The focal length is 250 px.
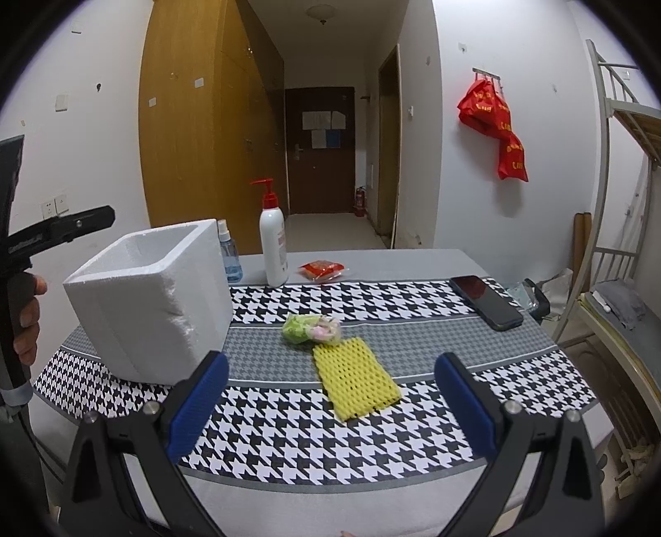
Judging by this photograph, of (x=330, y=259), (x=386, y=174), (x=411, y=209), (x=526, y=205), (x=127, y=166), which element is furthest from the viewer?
(x=386, y=174)

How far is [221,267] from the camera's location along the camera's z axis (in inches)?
13.73

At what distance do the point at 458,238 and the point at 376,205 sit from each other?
68.80 inches

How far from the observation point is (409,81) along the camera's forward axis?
1.370 metres

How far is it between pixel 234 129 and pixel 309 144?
223.3 centimetres

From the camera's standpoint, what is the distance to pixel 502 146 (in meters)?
1.063

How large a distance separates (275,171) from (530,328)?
310.7 cm

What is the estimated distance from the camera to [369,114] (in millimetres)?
2853

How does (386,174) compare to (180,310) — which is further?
(386,174)

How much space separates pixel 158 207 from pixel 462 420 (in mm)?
1843

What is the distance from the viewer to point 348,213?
3.929 meters

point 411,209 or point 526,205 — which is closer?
point 526,205

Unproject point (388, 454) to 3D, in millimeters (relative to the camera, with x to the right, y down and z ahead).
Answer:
(55, 165, 195)

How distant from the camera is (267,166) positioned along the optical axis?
2514 millimetres

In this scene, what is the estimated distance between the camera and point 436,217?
4.365 ft

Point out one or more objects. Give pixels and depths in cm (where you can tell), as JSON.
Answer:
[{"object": "phone", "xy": [486, 301], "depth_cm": 39.3}, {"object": "pump bottle", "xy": [272, 243], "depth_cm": 43.5}, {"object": "houndstooth tablecloth", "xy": [289, 429], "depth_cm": 22.4}, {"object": "yellow foam net sleeve", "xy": [355, 382]}]

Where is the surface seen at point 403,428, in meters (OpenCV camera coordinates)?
(0.074, 0.151, 0.220)

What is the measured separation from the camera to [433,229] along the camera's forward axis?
1.385m
